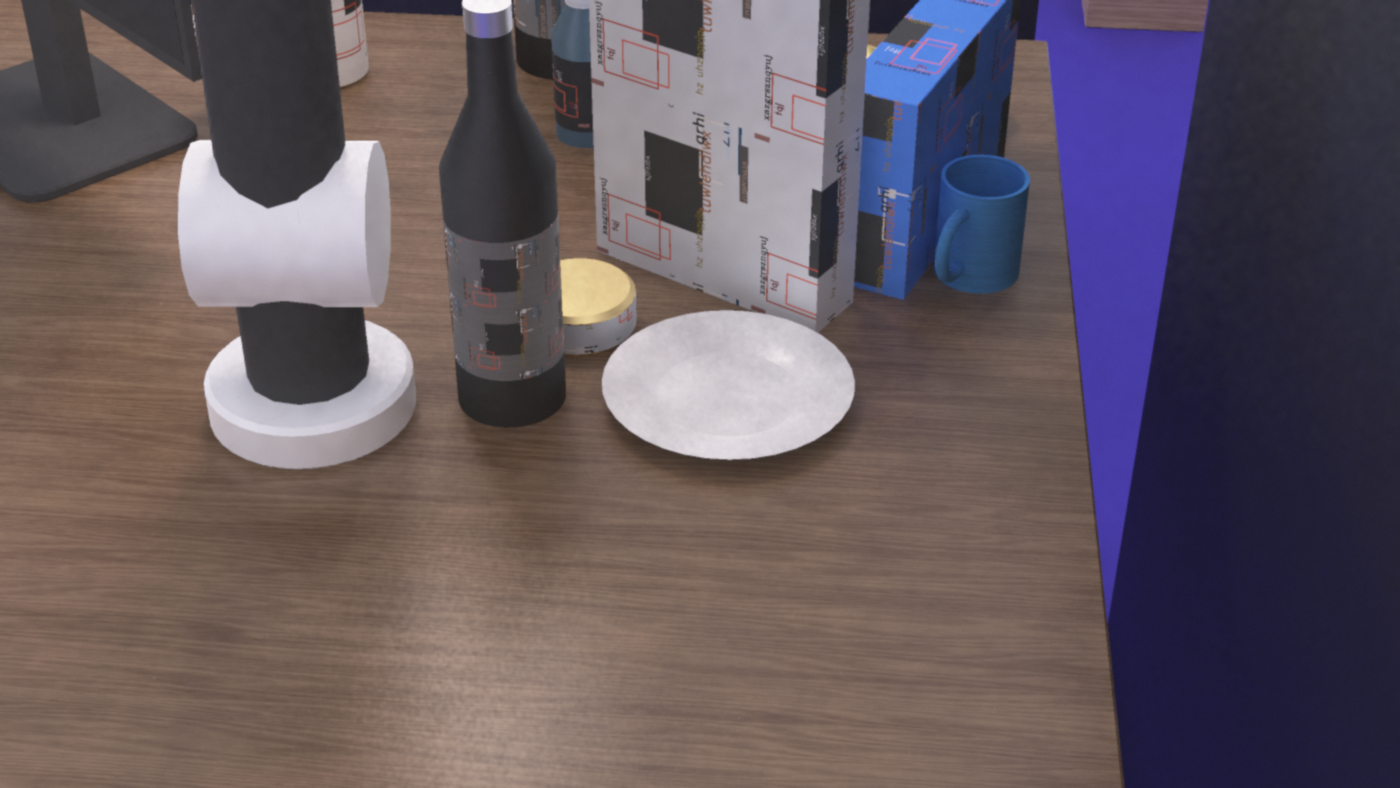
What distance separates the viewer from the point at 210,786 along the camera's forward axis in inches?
44.74

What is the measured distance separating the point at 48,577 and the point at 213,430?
163 millimetres

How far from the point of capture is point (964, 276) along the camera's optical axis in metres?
1.534

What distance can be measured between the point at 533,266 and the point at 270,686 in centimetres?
32.3

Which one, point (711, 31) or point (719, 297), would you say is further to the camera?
point (719, 297)

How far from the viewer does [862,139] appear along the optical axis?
1470 mm

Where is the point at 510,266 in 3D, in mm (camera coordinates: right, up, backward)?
(-123, 83, -1326)

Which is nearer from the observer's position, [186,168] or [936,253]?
[186,168]

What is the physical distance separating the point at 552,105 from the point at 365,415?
1.658 ft

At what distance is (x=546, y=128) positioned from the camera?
174.4 cm

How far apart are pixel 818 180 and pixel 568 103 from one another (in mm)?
351

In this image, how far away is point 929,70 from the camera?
1.476 meters

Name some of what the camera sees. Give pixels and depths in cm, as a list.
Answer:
- bottle [502,238]: 131.3 cm
- box [926,127]: 146.6 cm

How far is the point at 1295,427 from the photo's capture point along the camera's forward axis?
1406mm

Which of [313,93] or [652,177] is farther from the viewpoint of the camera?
[652,177]

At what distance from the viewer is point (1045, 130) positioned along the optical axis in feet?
5.721

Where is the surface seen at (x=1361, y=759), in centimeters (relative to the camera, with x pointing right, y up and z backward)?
(38.5, -21.3, -118.4)

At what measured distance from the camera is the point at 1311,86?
1.415m
